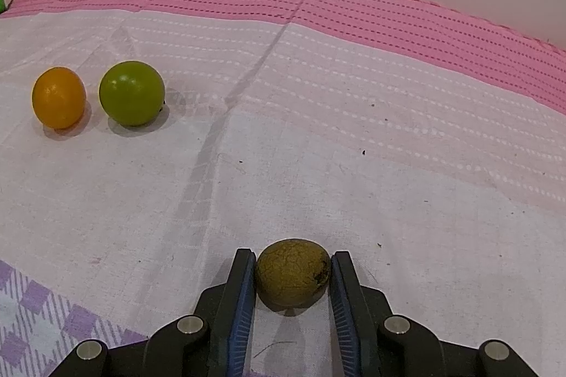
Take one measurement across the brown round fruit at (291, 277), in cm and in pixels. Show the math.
Real span ~ 2.6 cm
Endpoints: (290, 311), (294, 238)
Span in the image = sqrt((294 - 290)**2 + (311 - 238)**2) = 73 px
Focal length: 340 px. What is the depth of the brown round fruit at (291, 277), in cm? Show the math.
Depth = focal length * real span / span in the image = 340 * 2.6 / 73 = 12.1 cm
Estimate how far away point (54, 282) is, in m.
0.111
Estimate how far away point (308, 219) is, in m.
0.145
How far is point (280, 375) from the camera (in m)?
0.101
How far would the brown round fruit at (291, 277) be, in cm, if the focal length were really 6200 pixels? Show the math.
Depth = focal length * real span / span in the image = 6200 * 2.6 / 73 = 220.8 cm
